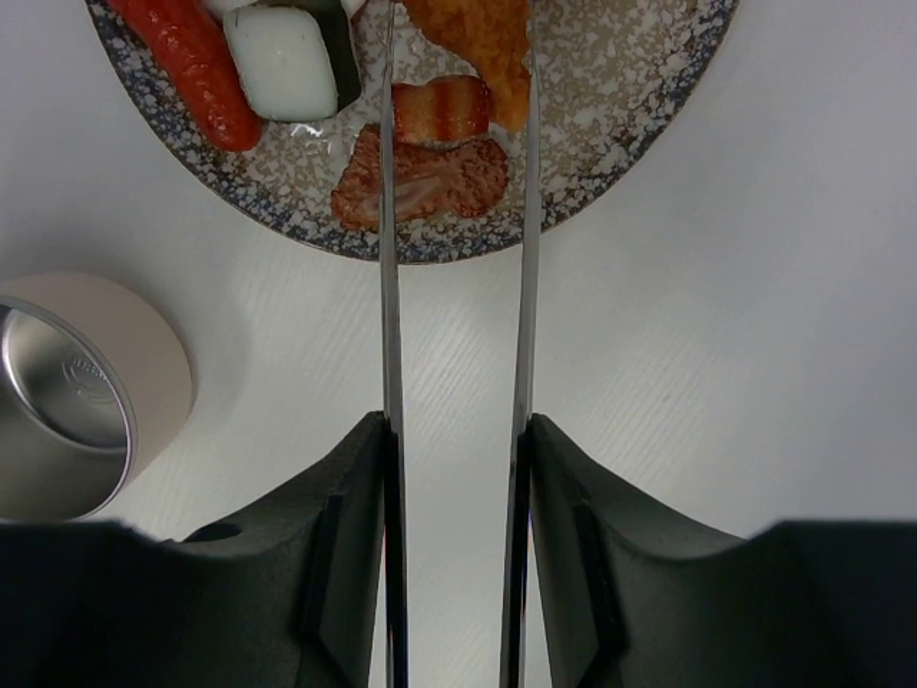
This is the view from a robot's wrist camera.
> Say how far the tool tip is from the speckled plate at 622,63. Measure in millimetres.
roughly 181 mm
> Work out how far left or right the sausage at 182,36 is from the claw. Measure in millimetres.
109 mm to the left, more or less.
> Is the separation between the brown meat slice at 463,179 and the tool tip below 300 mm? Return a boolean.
true
